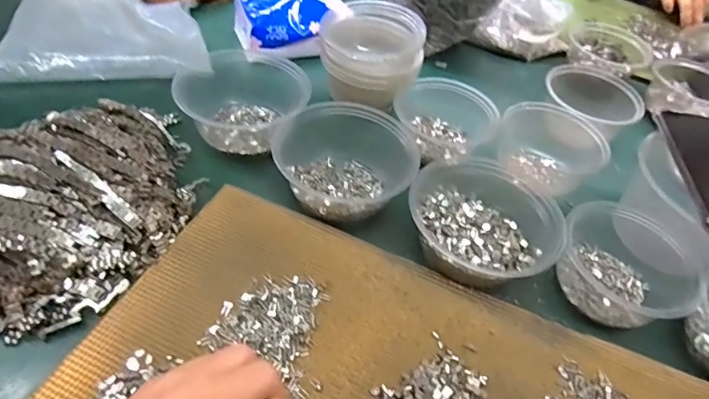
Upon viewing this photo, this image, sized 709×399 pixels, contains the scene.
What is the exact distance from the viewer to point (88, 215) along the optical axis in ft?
1.190

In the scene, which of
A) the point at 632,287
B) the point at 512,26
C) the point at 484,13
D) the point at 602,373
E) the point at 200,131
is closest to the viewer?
the point at 602,373

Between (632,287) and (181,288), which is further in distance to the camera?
(632,287)

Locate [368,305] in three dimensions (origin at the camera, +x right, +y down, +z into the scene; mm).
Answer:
(12, 89, 380)

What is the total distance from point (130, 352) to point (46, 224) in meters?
0.118

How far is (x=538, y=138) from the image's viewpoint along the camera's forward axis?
1.990 feet

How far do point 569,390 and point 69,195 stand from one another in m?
0.417

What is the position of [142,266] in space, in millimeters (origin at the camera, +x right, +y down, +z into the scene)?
(-174, 55, 373)

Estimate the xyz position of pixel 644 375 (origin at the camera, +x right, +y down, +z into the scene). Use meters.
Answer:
(0.233, 0.141, 0.366)

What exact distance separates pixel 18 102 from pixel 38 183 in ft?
0.768

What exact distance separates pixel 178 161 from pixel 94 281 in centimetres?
15.6

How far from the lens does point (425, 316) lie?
38.0 centimetres

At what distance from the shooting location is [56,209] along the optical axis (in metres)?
0.352

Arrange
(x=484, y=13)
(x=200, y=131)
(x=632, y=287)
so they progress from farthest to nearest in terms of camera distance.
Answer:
1. (x=484, y=13)
2. (x=200, y=131)
3. (x=632, y=287)

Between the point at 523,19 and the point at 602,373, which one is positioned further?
the point at 523,19

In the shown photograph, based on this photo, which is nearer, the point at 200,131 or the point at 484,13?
the point at 200,131

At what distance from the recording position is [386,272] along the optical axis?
404mm

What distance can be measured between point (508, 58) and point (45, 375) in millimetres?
680

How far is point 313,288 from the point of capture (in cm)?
37.6

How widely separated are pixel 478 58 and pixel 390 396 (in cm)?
55.6

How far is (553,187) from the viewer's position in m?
0.508

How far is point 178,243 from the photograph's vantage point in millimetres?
393

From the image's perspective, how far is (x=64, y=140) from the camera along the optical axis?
37.2 centimetres
